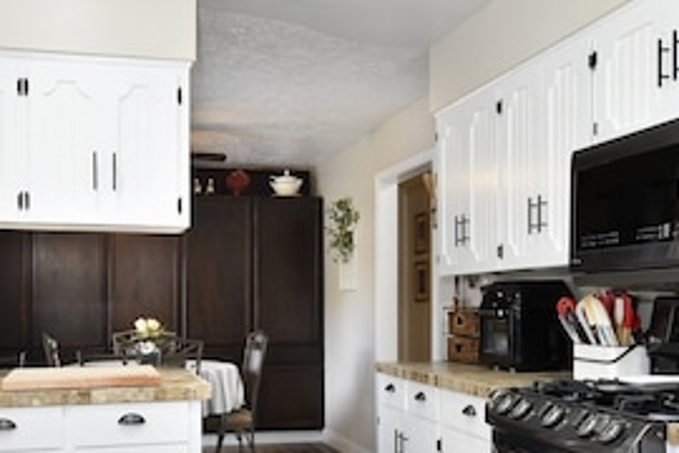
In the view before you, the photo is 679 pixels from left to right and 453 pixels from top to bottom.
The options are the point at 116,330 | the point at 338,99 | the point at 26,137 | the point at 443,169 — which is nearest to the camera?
the point at 26,137

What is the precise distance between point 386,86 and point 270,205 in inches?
90.7

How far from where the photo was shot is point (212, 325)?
683 centimetres

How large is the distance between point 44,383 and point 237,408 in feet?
9.84

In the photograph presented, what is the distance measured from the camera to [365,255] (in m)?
6.15

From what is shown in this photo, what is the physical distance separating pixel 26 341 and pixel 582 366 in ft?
15.3

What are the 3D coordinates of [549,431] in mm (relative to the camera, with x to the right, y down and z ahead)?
(587, 583, 2303)

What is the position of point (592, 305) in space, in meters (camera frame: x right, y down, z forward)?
(0.89, 0.29, 2.96)

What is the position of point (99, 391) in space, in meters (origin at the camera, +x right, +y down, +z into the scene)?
(-0.80, 0.55, 2.59)

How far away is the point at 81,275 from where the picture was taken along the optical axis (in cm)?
636

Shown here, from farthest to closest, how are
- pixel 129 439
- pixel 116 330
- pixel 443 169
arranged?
pixel 116 330, pixel 443 169, pixel 129 439

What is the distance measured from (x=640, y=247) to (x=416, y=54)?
2.21 metres

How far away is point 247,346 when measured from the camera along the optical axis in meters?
6.18

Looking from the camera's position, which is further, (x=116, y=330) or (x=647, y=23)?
(x=116, y=330)

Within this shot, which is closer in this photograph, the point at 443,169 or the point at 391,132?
the point at 443,169

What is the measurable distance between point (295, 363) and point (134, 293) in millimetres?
1555

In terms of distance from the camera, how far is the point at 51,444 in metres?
2.56

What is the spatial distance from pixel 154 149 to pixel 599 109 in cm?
168

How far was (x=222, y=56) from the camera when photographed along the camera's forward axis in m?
4.53

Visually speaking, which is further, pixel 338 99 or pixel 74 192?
pixel 338 99

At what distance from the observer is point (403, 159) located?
5486 mm

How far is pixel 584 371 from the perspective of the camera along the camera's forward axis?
2.90 meters

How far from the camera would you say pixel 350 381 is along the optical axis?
6434mm
